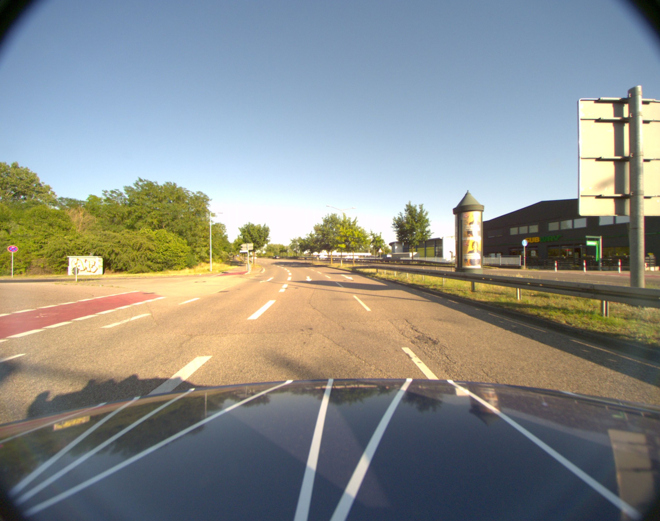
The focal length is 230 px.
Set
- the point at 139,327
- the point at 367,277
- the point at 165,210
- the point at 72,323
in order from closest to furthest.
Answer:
1. the point at 139,327
2. the point at 72,323
3. the point at 367,277
4. the point at 165,210

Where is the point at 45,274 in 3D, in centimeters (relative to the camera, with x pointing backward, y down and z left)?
(-2523, 125, 3114)

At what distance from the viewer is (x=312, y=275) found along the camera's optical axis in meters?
23.2

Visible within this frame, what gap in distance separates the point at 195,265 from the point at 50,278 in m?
14.7

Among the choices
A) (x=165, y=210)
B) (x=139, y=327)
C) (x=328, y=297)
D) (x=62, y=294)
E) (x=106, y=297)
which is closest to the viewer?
(x=139, y=327)

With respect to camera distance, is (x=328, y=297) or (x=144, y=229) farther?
(x=144, y=229)

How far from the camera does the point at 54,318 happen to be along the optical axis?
720 cm

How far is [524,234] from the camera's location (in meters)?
31.3

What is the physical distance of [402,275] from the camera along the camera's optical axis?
16270mm

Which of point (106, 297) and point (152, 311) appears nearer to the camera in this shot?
point (152, 311)

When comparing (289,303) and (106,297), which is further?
(106,297)

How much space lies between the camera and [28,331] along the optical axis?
19.4ft

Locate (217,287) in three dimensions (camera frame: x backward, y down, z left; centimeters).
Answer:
(-1480, 157, 725)

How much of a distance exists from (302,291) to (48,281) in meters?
23.3

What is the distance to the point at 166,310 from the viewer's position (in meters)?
8.29

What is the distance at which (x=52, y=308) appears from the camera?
8.66 m

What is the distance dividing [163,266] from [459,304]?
33470 mm

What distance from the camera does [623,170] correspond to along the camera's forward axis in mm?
5977

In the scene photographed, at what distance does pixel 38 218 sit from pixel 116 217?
9859 mm

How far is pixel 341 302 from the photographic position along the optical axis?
907cm

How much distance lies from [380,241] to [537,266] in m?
25.7

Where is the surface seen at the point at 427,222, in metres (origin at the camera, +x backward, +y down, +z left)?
(-36.52, -6.43, -15.12)

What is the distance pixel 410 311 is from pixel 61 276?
34.8 m
